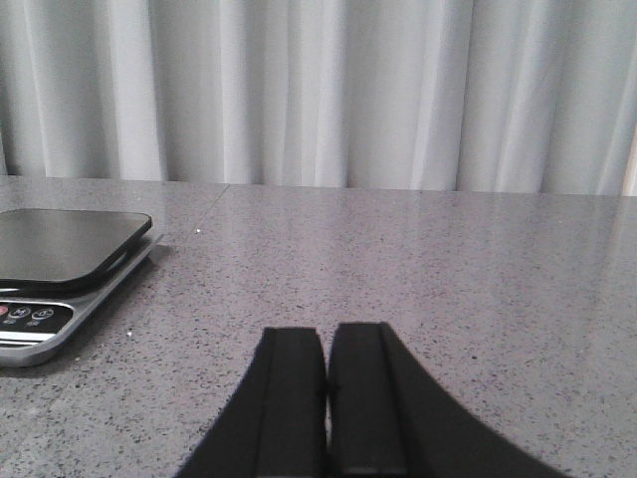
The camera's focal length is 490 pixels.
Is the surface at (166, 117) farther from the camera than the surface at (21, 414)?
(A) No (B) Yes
(B)
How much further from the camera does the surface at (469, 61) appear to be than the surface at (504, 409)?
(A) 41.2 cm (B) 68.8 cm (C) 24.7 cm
(A)
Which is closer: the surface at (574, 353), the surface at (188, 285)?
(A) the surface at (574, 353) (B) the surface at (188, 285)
(A)
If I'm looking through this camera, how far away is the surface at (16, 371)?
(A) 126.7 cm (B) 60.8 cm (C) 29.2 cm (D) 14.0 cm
(C)
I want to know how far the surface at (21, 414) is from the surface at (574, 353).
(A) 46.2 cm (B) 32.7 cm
(B)
